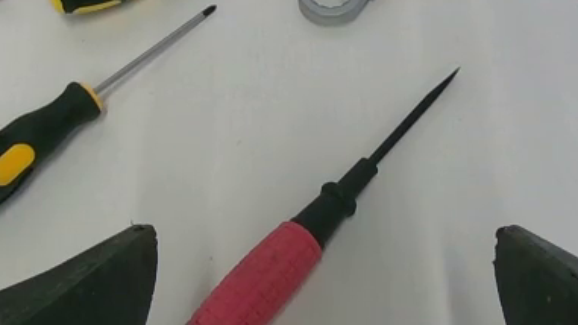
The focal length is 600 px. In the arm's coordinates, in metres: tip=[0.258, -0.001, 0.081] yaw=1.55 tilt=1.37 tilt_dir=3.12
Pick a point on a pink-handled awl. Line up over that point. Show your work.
Pink-handled awl: pixel (269, 275)
Where the gripper would land: (325, 318)
Offset right in the image ≈ -0.019 m
Offset up in the image ≈ 0.011 m
Image right, in the arm's axes = (cos(yaw), sin(yaw)) = (cos(1.55), sin(1.55)) = (0.021, 1.000)
Image up, in the arm's axes = (-sin(yaw), cos(yaw)) = (-1.000, 0.021)
Move = offset right · image right + offset up · image up = -0.019 · (0.021, 1.000) + 0.011 · (-1.000, 0.021) = (-0.011, -0.019) m
Goal = tip + move = (0.258, -0.001) + (-0.011, -0.019) = (0.247, -0.020) m
Length of the move = √((-0.011)² + (-0.019)²) = 0.022 m
Lined up before moving (within 0.02 m)? 0.022 ≥ 0.02, so no
